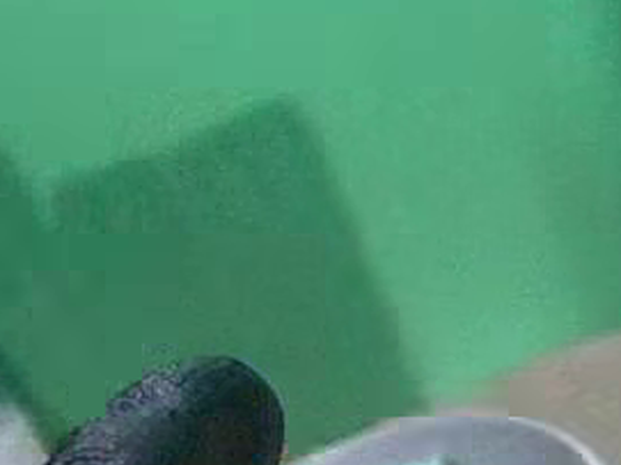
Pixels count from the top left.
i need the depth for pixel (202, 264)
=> 45.9 cm
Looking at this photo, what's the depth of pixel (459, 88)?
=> 43.2 cm
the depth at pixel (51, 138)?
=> 44.1 cm
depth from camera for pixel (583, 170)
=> 44.4 cm
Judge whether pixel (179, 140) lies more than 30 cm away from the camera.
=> yes
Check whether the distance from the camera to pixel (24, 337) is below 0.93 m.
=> yes
